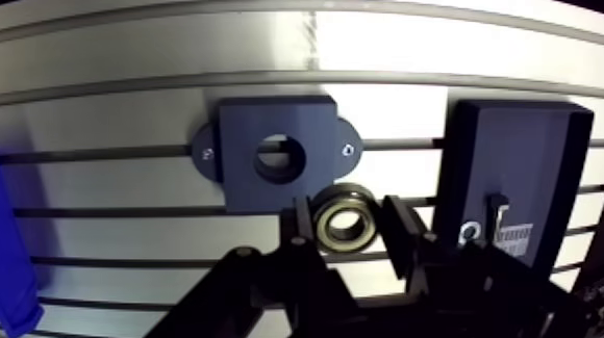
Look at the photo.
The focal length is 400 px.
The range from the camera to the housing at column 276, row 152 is 0.28 metres.
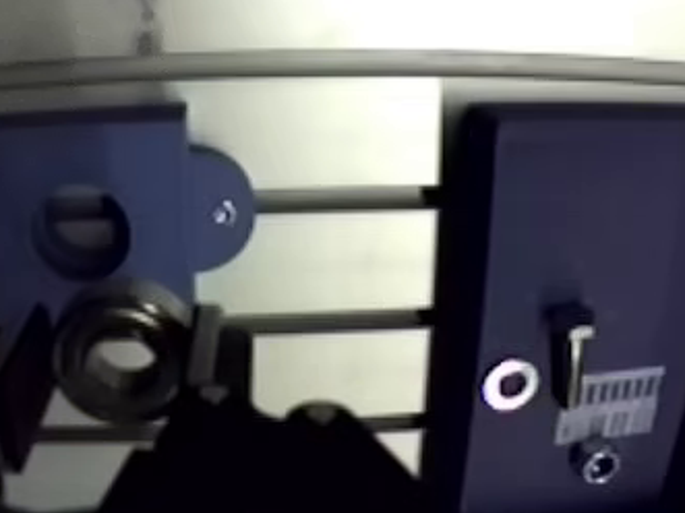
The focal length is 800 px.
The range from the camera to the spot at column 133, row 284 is 0.18 metres.
